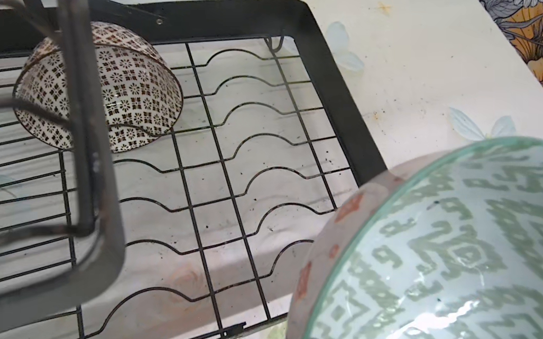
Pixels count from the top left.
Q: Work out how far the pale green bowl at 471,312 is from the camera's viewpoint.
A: 141 mm
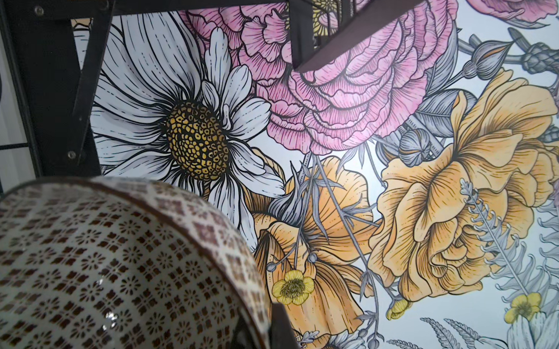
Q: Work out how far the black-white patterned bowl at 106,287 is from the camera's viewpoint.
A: 123 mm
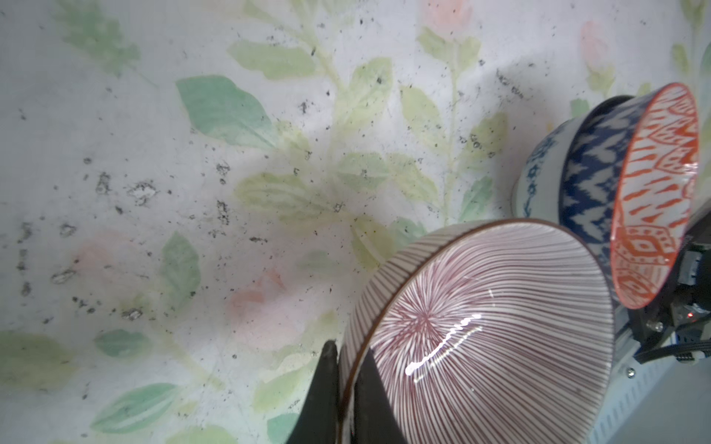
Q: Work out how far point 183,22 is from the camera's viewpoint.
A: 124 mm
